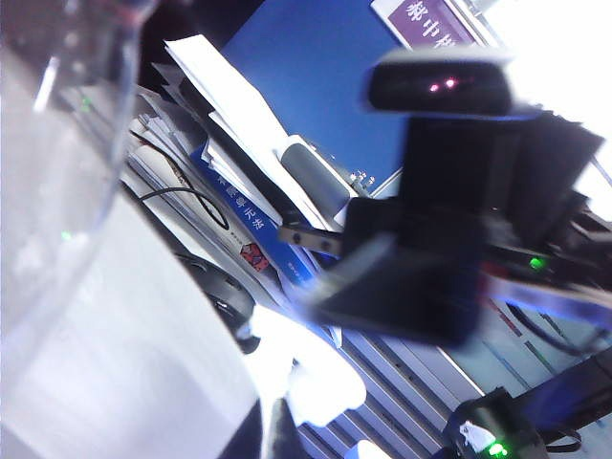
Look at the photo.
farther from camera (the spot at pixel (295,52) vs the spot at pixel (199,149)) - The spot at pixel (295,52).
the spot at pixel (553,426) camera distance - 406 millimetres.
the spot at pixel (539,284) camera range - 182 millimetres.
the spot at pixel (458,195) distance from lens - 206 millimetres.
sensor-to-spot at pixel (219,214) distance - 463 millimetres.
